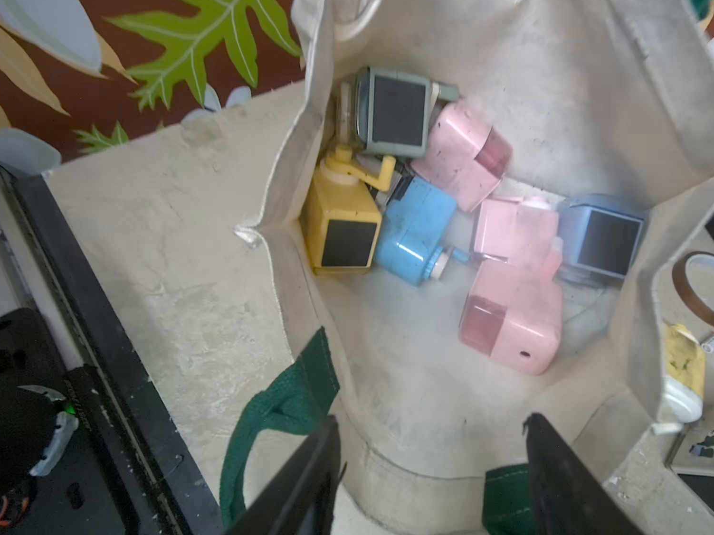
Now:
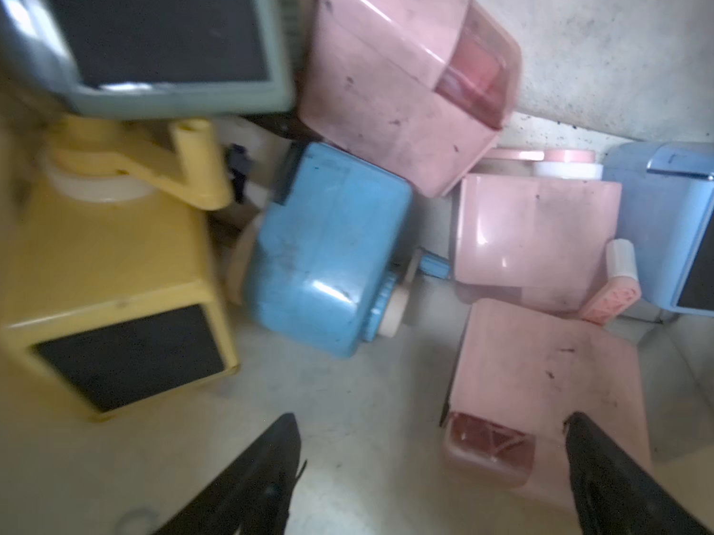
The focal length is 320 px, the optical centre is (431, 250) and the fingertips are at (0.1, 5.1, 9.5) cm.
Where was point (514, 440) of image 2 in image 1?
[498, 308]
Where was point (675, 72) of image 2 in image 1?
[583, 165]
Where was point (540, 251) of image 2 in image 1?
[517, 240]
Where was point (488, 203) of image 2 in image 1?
[493, 213]
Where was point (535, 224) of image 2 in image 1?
[515, 226]
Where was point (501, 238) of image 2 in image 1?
[499, 230]
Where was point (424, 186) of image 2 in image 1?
[463, 203]
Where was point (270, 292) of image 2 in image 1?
[388, 238]
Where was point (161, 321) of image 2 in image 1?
[363, 226]
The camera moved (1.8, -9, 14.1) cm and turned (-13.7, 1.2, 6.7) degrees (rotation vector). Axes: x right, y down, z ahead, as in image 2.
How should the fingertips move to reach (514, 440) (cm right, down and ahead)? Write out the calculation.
Match in image 1: (498, 308)
Lens distortion: small
Without the rotation = (498, 308) rotated by (13.7, -1.2, -6.7) degrees = (492, 223)
Parallax in y = 223 - 440 = -217 px
Pixels from centre = 223 - 250 = -27 px
Depth = (focal length * move down - pixels from centre * move ahead) / parallax = (320 * (-9) - (-27) * 14.1) / (-217) = (-2880 - (-380.7)) / (-217) = -2499.3 / (-217) = 11.5 cm
Right of the camera ≈ 3.0 cm
Down from the camera ≈ 6.4 cm
Offset = (right, down, depth) - fingertips = (3.0, 6.4, 11.5) - (0.1, 5.1, 9.5) = (2.9, 1.3, 2.0) cm
Would the fingertips close on that exact spot? no
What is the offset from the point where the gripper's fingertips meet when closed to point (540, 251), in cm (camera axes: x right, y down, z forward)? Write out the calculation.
Match in image 1: (517, 240)
Lens distortion: small
Without the rotation = (517, 240) rotated by (13.7, -1.2, -6.7) degrees = (507, 152)
Parallax in y = 152 - 251 = -99 px
Pixels from centre = 152 - 250 = -98 px
Depth = (focal length * move down - pixels from centre * move ahead) / parallax = (320 * (-9) - (-98) * 14.1) / (-99) = (-2880 - (-1381.8)) / (-99) = -1498.2 / (-99) = 15.1 cm
Right of the camera = (x - centre x) * depth / focal length = (540 - 431) * 15.1 / 320 = 5.1 cm
Down from the camera = (y - centre y) * depth / focal length = (251 - 250) * 15.1 / 320 = 0.0 cm
Offset = (right, down, depth) - fingertips = (5.1, 0.0, 15.1) - (0.1, 5.1, 9.5) = (5.0, -5.1, 5.6) cm
Would the fingertips close on that exact spot? no
